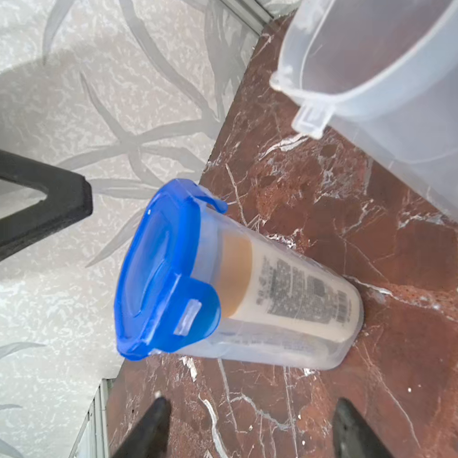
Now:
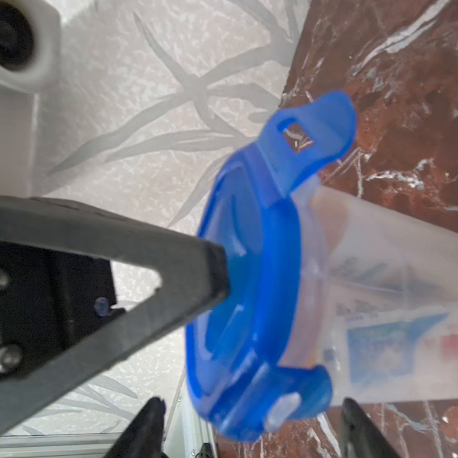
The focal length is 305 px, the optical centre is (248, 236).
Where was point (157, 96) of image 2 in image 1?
[93, 145]
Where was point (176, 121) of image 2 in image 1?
[108, 169]
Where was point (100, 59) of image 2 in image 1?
[40, 105]
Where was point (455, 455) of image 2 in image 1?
[303, 442]
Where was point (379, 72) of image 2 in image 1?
[275, 162]
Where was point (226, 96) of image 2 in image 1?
[158, 155]
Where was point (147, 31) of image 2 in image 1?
[91, 90]
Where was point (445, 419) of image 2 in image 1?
[299, 416]
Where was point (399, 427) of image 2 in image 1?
[271, 430]
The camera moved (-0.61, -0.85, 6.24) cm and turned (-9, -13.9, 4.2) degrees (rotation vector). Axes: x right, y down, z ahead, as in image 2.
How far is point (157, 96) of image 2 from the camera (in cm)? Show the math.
Match in image 1: (93, 145)
Lens distortion: small, but non-square pixels can throw off triangulation
Depth by eye: about 47.1 cm
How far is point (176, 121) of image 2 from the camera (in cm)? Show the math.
Match in image 1: (108, 169)
Lens distortion: small, but non-square pixels can throw off triangulation
Depth by eye: about 49.2 cm
